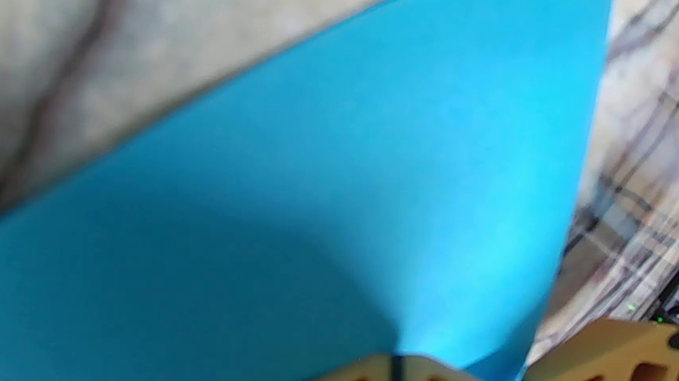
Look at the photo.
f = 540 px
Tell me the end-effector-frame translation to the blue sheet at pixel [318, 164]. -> Left by 0 centimetres / up by 5 centimetres / back by 1 centimetre
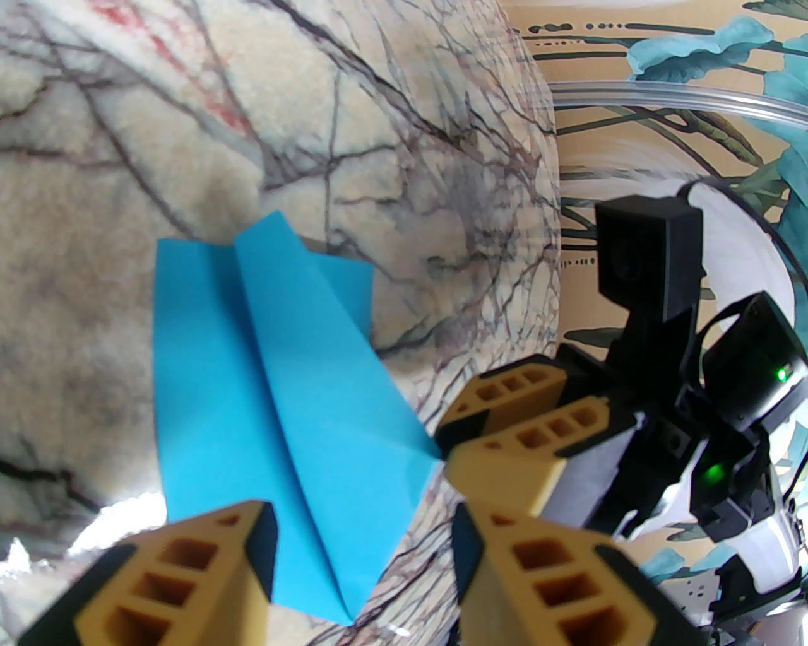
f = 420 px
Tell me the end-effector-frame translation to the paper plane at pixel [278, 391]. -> Left by 2 centimetres / up by 0 centimetres / forward by 4 centimetres
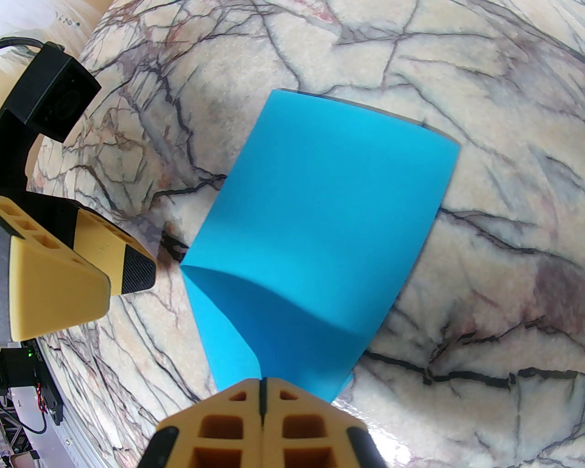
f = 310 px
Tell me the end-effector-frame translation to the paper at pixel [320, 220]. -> Right by 2 centimetres / up by 3 centimetres / forward by 6 centimetres
